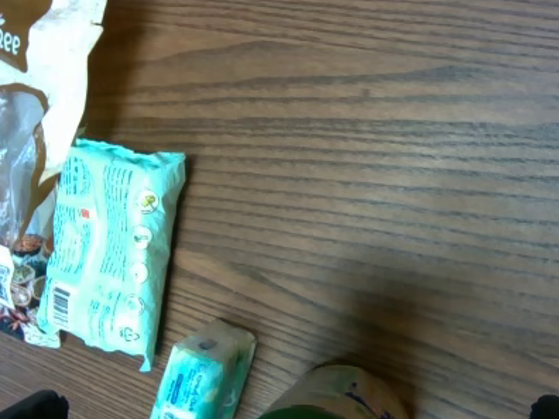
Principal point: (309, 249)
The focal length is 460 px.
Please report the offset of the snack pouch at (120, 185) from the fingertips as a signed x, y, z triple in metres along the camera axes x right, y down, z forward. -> (-0.097, -0.068, 0.141)
